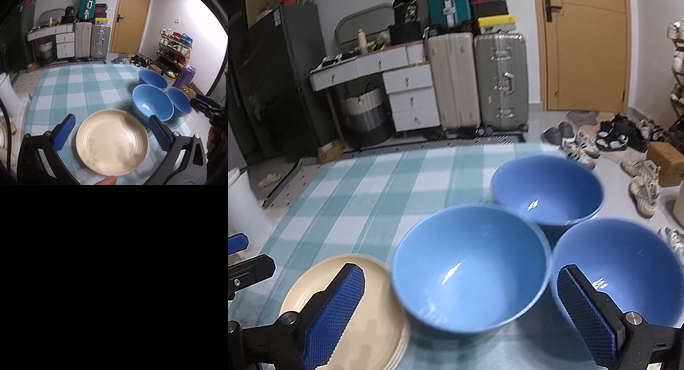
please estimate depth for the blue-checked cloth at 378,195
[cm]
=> approx. 55cm
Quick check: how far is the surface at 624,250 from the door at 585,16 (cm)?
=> approx. 257cm
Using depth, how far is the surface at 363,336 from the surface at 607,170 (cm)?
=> approx. 156cm
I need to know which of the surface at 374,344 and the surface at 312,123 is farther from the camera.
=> the surface at 312,123
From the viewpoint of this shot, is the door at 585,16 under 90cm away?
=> no
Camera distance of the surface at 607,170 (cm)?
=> approx. 134cm
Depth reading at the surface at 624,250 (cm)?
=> approx. 27cm
